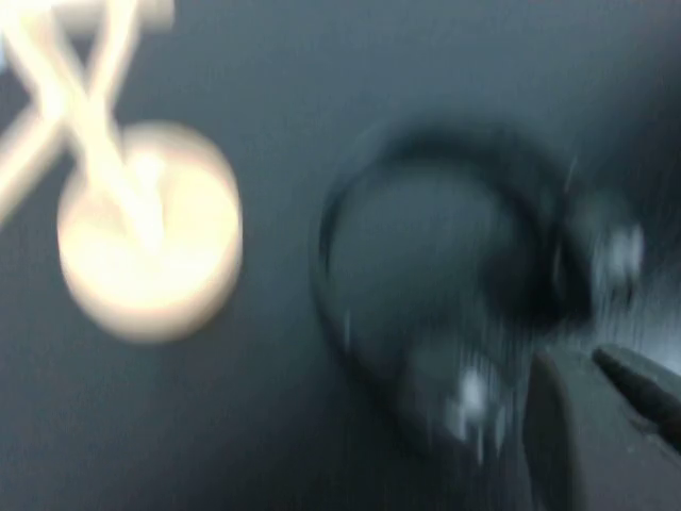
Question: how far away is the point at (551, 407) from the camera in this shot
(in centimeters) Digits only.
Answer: 10.2

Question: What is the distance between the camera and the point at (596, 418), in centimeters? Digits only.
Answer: 9.0

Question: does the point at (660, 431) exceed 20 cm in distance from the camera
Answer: no

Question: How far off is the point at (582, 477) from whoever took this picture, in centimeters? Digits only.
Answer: 7.7

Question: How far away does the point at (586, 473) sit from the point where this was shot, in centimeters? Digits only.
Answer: 7.7

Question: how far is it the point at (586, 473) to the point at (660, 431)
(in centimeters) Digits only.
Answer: 1.9

